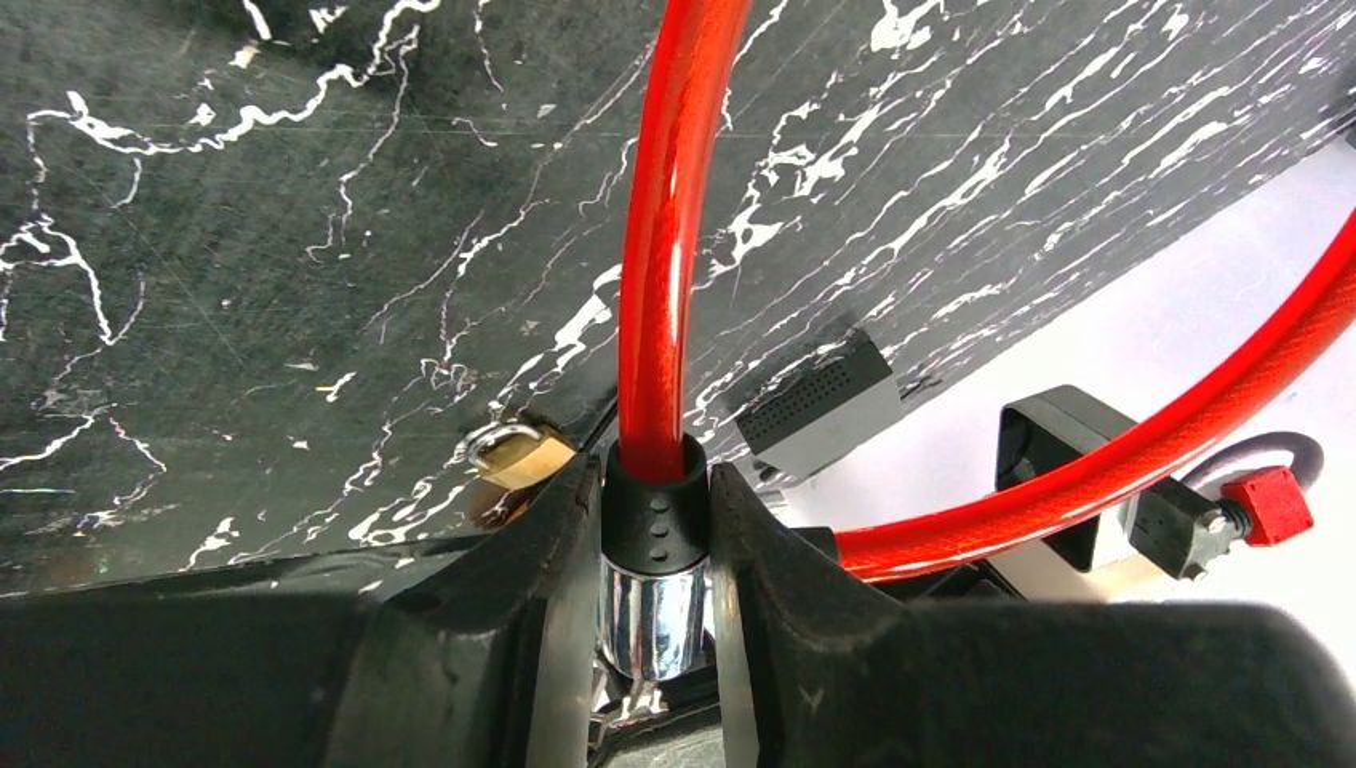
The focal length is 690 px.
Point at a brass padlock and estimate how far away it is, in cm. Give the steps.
Position in the image: (520, 455)
Opposite edges: (476, 467), (563, 439)
Span in the image = √((563 − 476)² + (467 − 439)²) = 91 px
Physical span ≈ 3.9 cm
Depth = focal length × physical span / span in the image = 690 × 3.9 / 91 = 29.6 cm
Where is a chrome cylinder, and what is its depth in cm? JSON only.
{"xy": [651, 607], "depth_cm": 13.6}
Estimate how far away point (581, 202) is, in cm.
19.3
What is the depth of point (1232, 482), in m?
0.184
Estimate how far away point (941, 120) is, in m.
0.243
